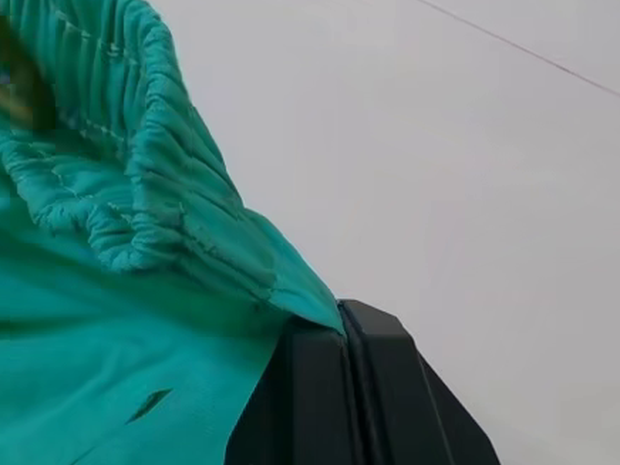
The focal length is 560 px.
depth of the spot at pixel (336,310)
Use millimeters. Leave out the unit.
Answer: 83
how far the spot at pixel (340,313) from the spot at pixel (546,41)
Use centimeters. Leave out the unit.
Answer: 28.2
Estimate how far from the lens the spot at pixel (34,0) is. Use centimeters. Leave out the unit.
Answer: 8.6
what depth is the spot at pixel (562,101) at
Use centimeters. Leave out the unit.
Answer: 28.8
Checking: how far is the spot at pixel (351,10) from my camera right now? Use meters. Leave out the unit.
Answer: 0.300
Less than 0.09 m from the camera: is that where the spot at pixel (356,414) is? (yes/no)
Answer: Yes.
